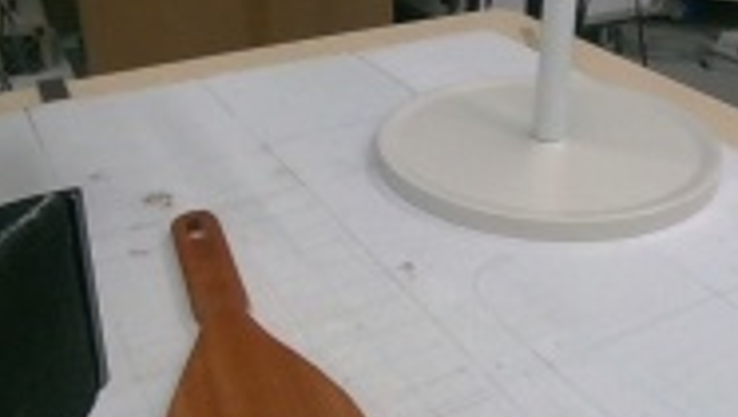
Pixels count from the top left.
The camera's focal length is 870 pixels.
Prompt: Along the viewing direction, how far away is the surface at [41, 152]? [cm]
Response: 55.3 centimeters

Prompt: Can you tell me whether the surface at [117, 256] or the surface at [216, 5] is closer to the camera?
Response: the surface at [117, 256]

Prompt: Compare the depth of the surface at [121, 307] and the surface at [180, 53]. Which is farther?
Response: the surface at [180, 53]

Prompt: Camera distance of the surface at [208, 204]? [cm]
Response: 48.7 centimeters

Prompt: At what distance from the camera does the surface at [482, 204] appear? [cm]
Response: 45.5 centimeters

Prompt: Please give distance of the surface at [180, 53] from the surface at [208, 204]. [cm]
Response: 178.5 centimeters

Prompt: What distance separates the surface at [216, 5] from the surface at [121, 307]? [cm]
Response: 186.0 centimeters

Prompt: What is the direct line distance between the surface at [41, 152] and the surface at [482, 204]? [cm]
Response: 28.5 centimeters

